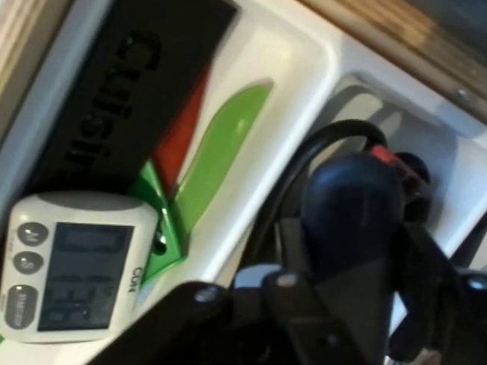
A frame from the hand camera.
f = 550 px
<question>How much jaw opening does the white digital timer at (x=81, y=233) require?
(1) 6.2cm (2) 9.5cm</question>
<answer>(1) 6.2cm</answer>
